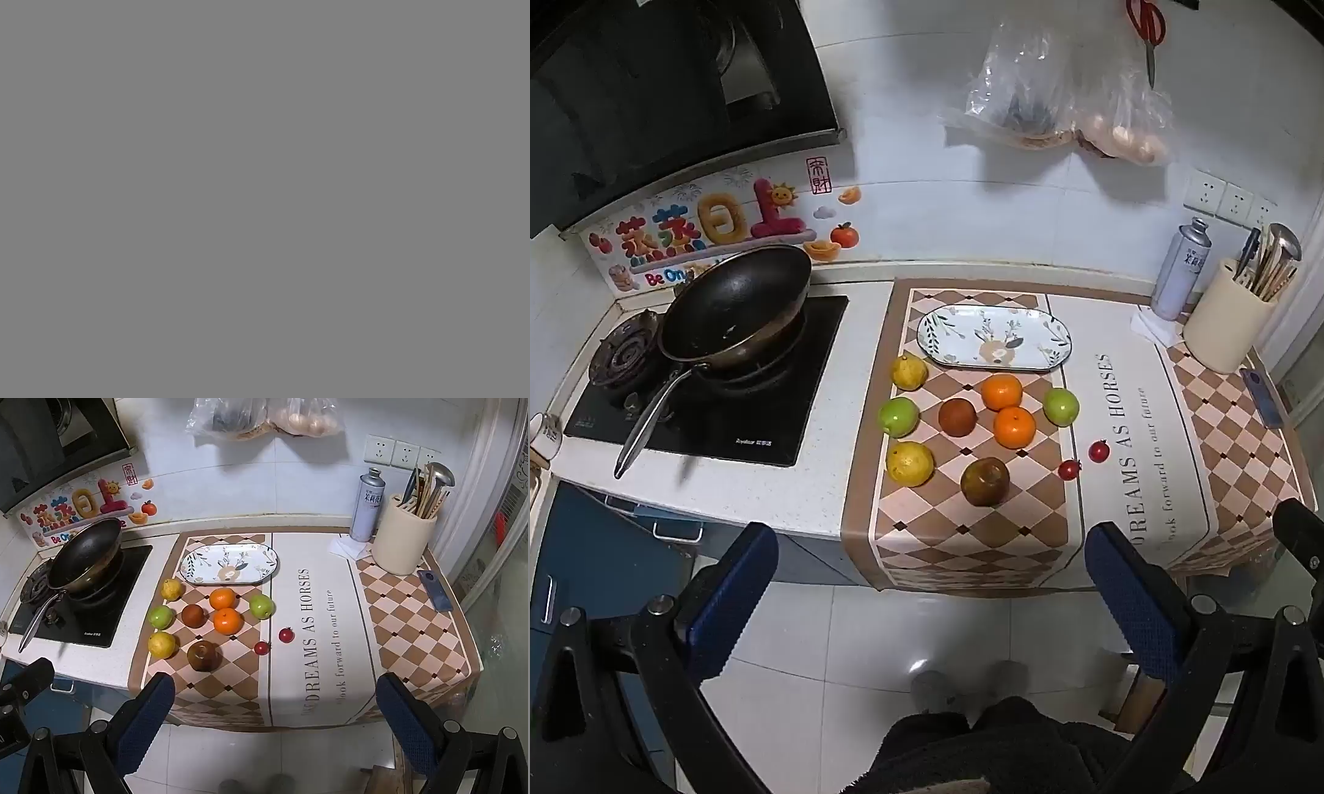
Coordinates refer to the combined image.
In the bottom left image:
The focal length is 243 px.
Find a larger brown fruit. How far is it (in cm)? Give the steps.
Pixel: (203, 656)
Edge pixels: (196, 642), (212, 670)
Size in the image = sqrt((212 - 196)^2 + (670 - 642)^2) = 32 px
Physical size: about 6.7 cm
Depth = focal length * physical size / size in the image = 243 * 6.7 / 32 = 50.9 cm
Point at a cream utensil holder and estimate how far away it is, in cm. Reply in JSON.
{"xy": [404, 542], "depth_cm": 57.3}
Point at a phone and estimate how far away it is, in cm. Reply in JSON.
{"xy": [436, 590], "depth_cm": 61.5}
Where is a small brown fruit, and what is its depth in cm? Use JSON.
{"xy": [191, 616], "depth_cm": 54.2}
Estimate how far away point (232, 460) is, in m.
0.616
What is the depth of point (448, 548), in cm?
68.2
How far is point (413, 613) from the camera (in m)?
0.578
